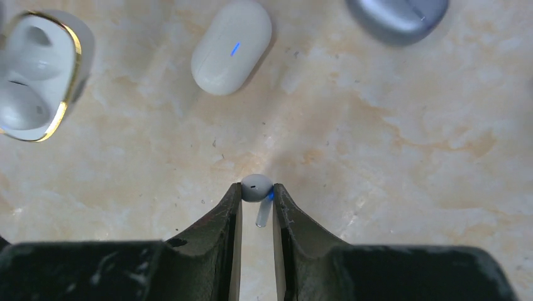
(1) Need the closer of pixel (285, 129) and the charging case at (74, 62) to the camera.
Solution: charging case at (74, 62)
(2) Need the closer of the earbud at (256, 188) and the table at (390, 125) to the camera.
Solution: earbud
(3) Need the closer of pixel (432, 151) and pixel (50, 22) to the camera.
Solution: pixel (50, 22)
